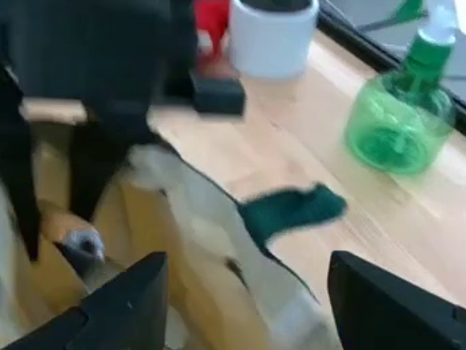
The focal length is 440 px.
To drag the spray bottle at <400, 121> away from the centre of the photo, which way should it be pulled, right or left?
right

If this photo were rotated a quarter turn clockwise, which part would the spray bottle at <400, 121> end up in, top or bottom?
bottom

